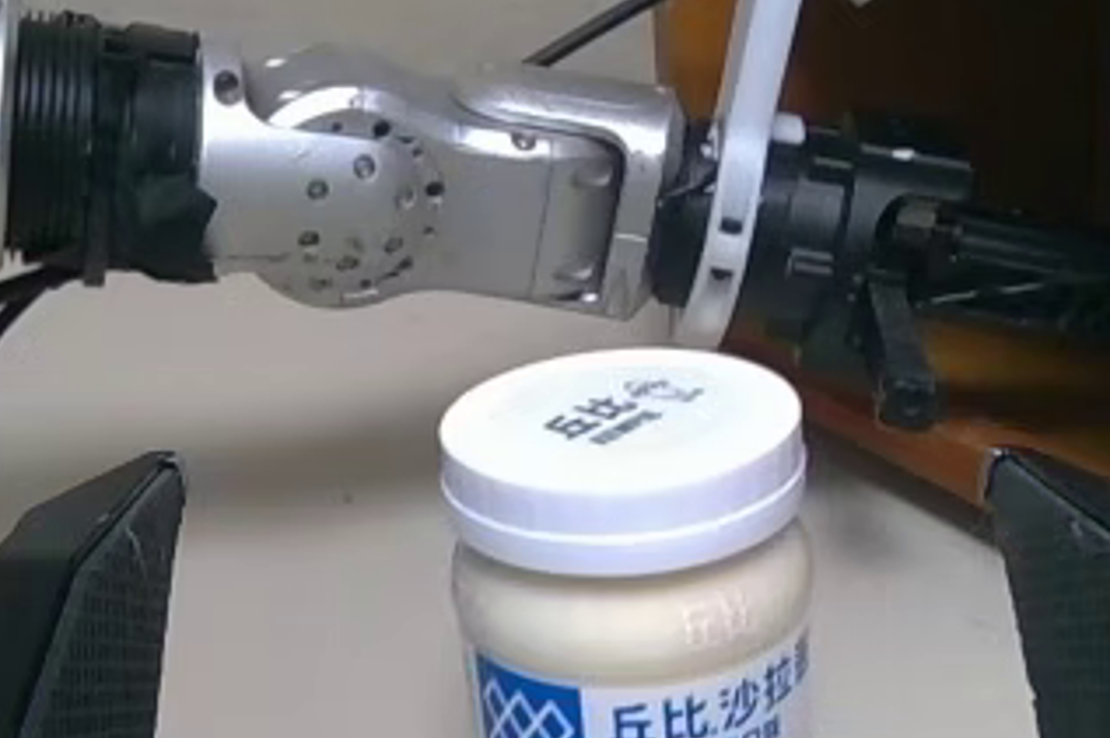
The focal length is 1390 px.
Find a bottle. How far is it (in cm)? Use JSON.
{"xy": [621, 487], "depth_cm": 20.0}
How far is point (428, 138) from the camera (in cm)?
31.8
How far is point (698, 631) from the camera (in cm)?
20.7
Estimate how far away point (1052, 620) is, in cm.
9.8
